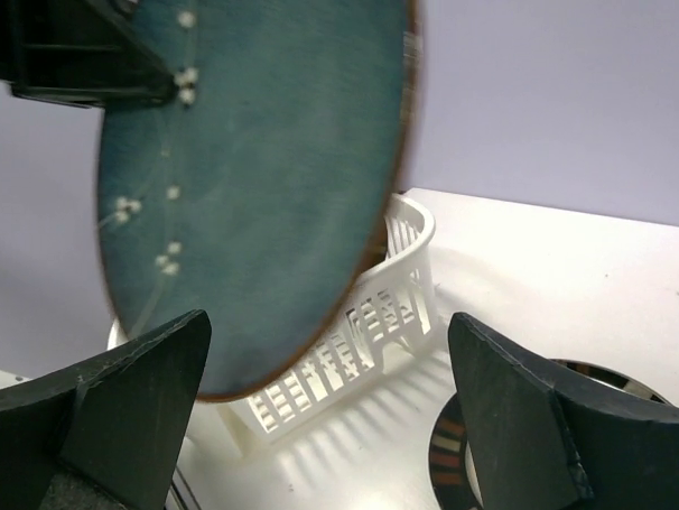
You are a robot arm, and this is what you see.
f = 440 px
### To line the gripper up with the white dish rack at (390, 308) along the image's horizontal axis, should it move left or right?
Right

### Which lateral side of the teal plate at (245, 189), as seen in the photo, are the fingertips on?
Right

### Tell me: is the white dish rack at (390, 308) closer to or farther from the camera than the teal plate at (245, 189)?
Farther

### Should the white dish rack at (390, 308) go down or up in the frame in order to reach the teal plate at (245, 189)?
Up

